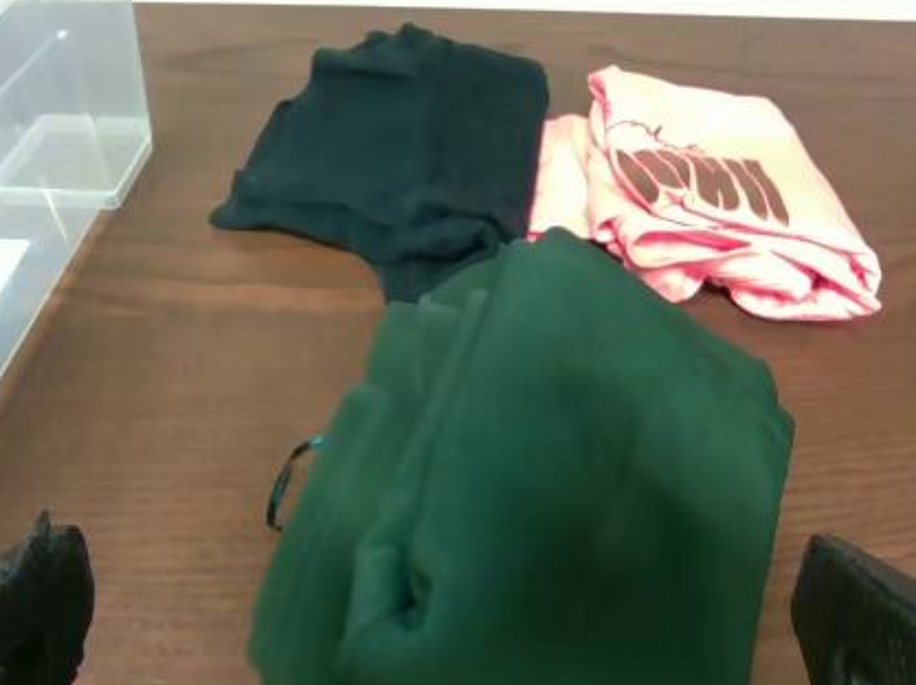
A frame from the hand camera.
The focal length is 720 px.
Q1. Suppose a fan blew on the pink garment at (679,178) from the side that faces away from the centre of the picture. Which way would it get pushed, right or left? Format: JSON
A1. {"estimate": "left"}

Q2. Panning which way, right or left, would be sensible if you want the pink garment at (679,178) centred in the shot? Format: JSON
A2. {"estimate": "right"}

